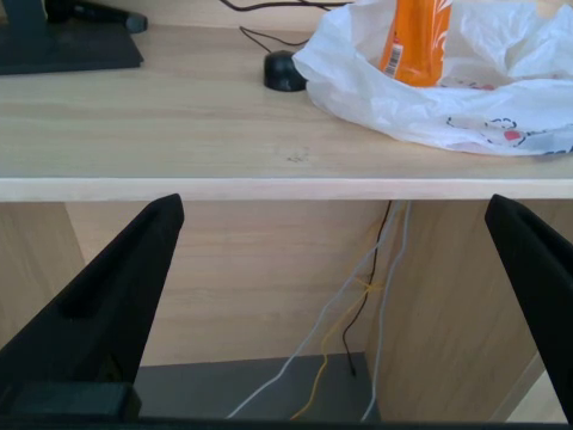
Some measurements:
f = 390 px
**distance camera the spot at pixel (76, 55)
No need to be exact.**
It's roughly 462 mm from the lens.

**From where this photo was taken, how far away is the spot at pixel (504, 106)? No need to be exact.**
The depth is 303 mm.

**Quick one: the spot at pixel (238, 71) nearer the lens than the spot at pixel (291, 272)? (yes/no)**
yes

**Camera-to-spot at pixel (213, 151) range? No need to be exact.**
Estimated at 321 mm.

